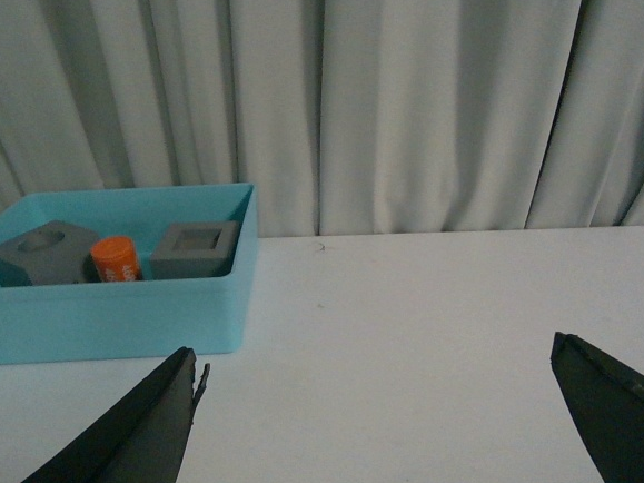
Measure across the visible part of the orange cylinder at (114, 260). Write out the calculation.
Real size ≈ 4.6 cm
Opposite edges: (95, 264), (137, 256)
Size in the image = √((137 - 95)² + (264 - 256)²) = 43 px
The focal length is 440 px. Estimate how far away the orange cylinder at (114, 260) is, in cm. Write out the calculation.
Depth = focal length × real size / size in the image = 440 × 4.6 / 43 = 47.1 cm
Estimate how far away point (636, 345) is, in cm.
48.2
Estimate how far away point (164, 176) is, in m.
0.631
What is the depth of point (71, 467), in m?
0.065
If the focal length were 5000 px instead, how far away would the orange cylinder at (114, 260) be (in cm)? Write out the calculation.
Depth = focal length × real size / size in the image = 5000 × 4.6 / 43 = 534.9 cm
